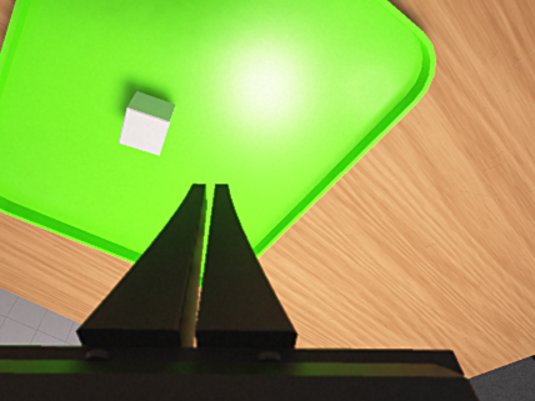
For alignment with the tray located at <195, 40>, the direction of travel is left.
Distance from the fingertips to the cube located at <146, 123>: 9.1 centimeters.
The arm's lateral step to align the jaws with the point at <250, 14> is 1.7 centimeters right.
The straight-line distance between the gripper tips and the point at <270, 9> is 11.9 centimeters.
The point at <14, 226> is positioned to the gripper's left.
